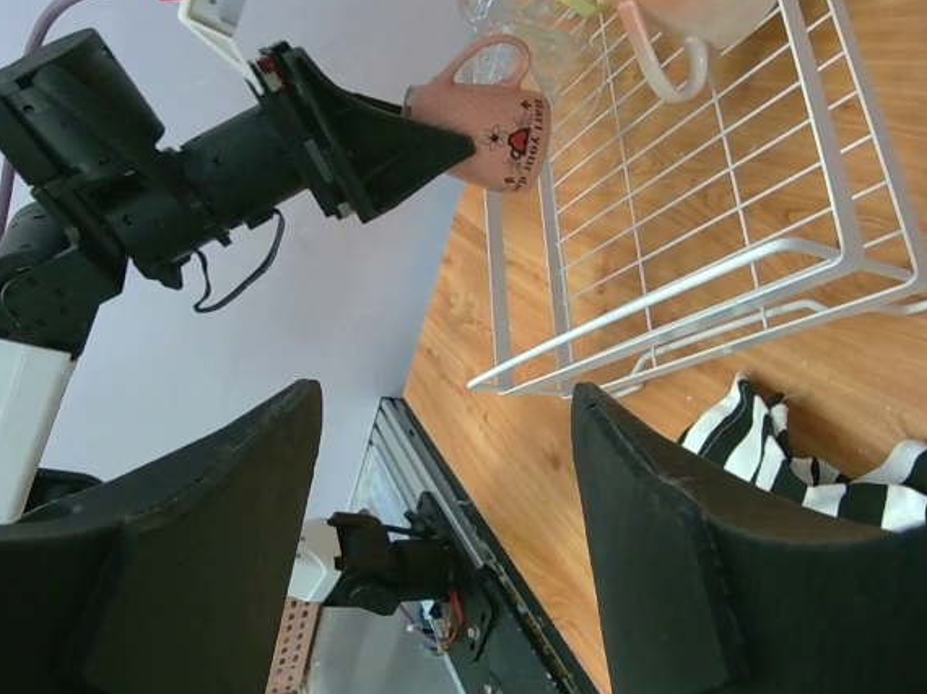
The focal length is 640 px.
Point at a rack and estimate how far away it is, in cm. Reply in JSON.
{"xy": [742, 216], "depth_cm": 39.0}
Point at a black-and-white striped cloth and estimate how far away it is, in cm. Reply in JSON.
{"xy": [742, 433], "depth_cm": 38.6}
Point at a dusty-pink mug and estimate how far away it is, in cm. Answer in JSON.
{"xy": [506, 119], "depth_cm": 39.7}
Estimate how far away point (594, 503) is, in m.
0.12
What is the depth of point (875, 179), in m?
0.35
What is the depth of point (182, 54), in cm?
68.3
